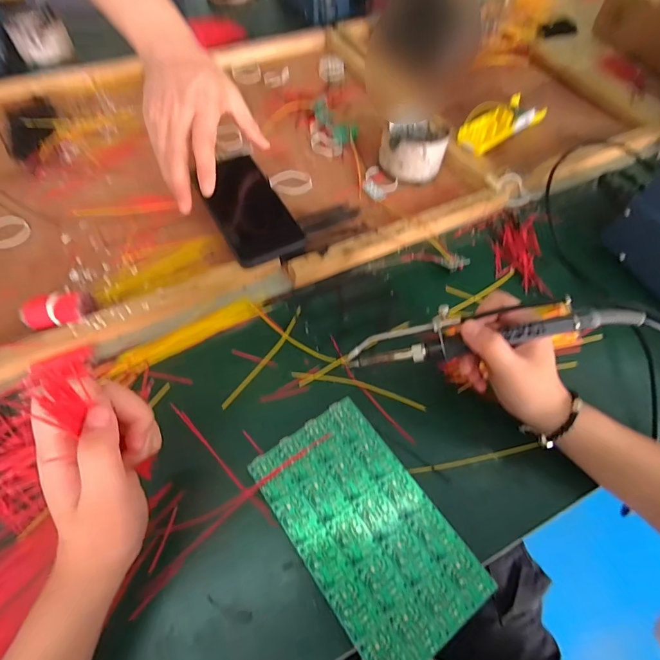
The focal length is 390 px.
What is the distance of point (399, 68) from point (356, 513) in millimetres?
705

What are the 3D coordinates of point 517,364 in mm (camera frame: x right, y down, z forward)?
(138, 25, 289)

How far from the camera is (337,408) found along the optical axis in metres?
0.344

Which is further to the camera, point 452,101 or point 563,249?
point 452,101

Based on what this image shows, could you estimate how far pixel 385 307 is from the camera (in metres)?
0.422

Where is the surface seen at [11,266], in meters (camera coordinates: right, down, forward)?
(-0.334, -0.066, 0.413)

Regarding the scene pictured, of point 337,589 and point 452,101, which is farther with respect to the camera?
point 452,101

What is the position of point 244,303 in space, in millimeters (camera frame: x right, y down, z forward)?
(-88, -28, 408)

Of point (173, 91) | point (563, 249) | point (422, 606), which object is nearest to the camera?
point (422, 606)

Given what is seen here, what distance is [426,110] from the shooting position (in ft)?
2.194

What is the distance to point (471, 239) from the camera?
47.5 centimetres

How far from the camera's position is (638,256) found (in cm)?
43.7

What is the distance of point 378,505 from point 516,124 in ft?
1.786

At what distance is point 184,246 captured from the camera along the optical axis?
444mm

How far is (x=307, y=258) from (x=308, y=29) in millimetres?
551

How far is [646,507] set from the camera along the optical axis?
0.310 m

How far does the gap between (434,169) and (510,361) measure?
0.315 metres

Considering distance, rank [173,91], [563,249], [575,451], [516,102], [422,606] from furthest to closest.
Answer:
[516,102]
[563,249]
[173,91]
[575,451]
[422,606]

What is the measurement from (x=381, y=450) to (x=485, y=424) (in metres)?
0.104

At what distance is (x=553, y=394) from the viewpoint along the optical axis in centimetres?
30.2

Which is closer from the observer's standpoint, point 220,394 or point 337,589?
point 337,589

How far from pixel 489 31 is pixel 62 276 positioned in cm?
71.6

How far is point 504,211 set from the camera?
0.501 m
